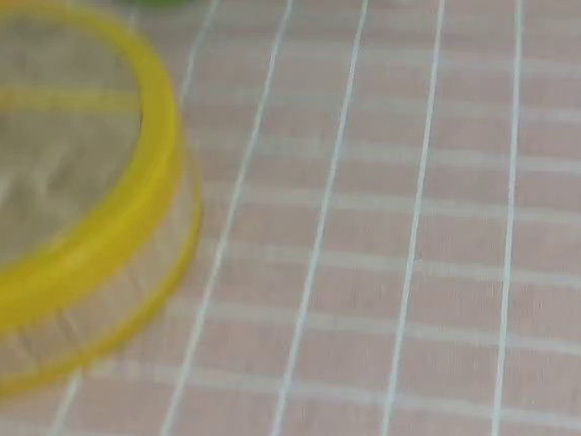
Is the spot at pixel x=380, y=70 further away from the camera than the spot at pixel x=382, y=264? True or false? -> true
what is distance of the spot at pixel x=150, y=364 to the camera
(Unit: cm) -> around 40.1 cm
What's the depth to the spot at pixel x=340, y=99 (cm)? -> around 50.4 cm
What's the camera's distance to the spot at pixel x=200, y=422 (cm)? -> around 38.4 cm
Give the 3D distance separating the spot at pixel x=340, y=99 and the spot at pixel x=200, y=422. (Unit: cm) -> around 20.2 cm
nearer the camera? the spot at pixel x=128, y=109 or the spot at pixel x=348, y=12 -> the spot at pixel x=128, y=109
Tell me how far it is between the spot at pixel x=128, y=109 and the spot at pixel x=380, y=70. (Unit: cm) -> around 16.8 cm
